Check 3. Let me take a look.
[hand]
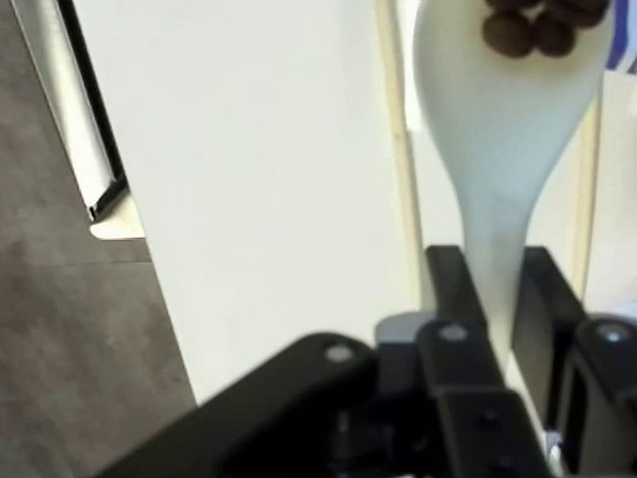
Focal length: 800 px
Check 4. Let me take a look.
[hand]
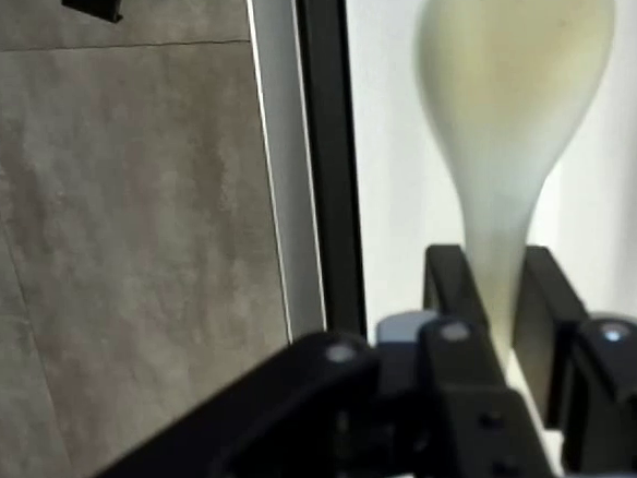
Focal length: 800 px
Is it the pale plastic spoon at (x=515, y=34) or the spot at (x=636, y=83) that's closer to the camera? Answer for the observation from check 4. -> The pale plastic spoon at (x=515, y=34)
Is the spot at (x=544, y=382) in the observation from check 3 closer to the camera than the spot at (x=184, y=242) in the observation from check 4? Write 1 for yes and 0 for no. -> 1
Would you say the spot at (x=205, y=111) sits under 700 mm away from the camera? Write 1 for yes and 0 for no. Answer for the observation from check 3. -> 1
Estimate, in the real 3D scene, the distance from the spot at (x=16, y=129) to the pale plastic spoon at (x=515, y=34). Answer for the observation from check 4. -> 1213 mm
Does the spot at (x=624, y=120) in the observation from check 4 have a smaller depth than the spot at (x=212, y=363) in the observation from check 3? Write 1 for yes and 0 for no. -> 1
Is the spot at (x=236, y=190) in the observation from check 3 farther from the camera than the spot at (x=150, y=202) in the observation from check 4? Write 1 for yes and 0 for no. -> 0
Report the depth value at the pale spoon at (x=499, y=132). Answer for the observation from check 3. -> 157 mm
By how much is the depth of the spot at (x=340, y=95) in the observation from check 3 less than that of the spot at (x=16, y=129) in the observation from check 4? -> 965 mm
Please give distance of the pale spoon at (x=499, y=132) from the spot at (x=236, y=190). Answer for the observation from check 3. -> 171 mm
